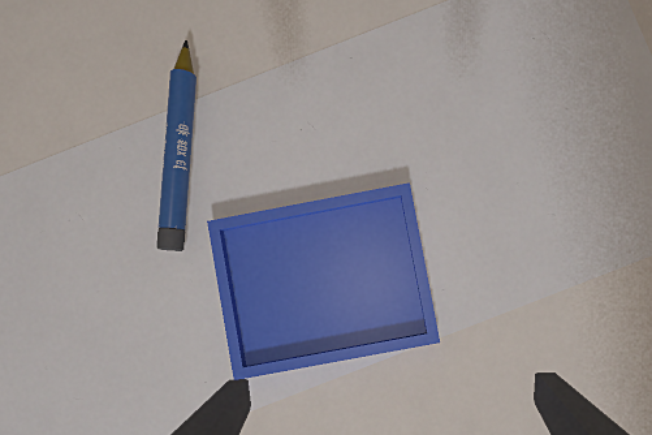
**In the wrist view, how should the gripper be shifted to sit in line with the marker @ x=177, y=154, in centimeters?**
Left: 13.7cm, up: 7.8cm

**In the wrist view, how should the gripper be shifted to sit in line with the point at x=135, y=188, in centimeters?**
Left: 17.3cm, up: 5.6cm

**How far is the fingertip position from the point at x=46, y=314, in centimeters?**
About 27.2cm

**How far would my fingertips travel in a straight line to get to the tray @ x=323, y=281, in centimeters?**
About 14.7cm

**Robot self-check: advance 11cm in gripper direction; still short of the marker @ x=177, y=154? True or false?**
True

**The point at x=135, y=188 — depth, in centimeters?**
About 29.3cm

